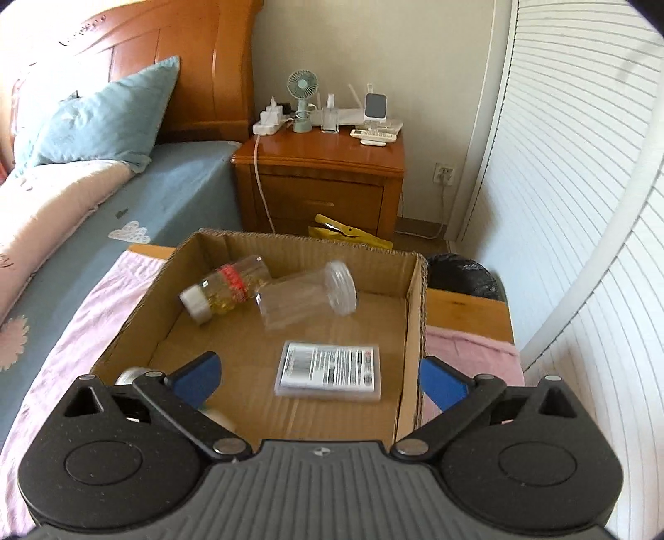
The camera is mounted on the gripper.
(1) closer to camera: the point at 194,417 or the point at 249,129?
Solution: The point at 194,417.
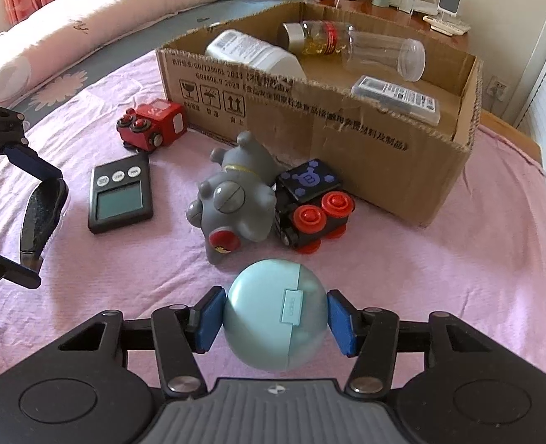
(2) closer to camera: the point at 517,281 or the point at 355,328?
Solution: The point at 355,328.
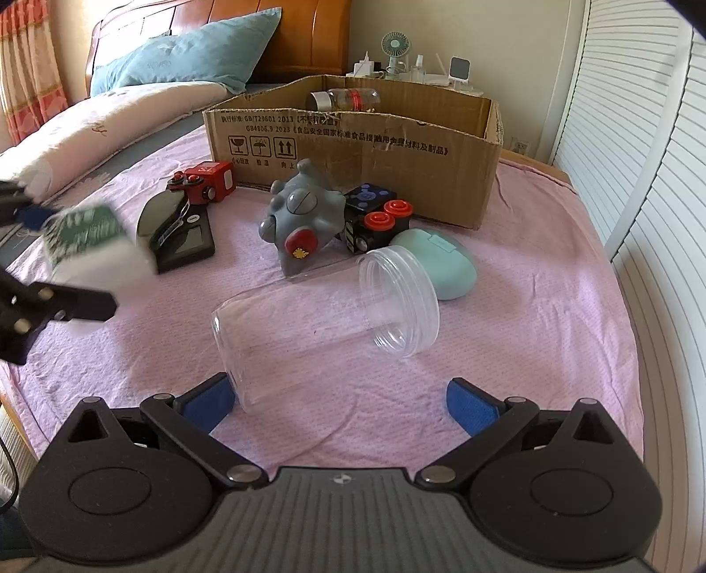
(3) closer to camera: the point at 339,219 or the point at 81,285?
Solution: The point at 81,285.
